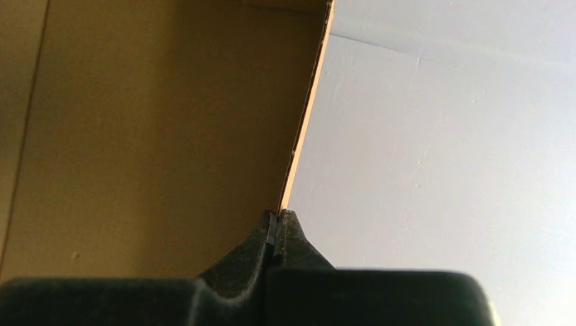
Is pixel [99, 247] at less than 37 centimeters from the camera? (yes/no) Yes.
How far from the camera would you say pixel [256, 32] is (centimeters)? ~15.7 centimeters.
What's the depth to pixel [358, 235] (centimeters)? ~64.3 centimeters.
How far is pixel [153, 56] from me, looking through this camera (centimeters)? ~16.2 centimeters.
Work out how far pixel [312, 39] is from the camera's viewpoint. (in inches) ~6.0 inches.
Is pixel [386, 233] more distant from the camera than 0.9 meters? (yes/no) No.
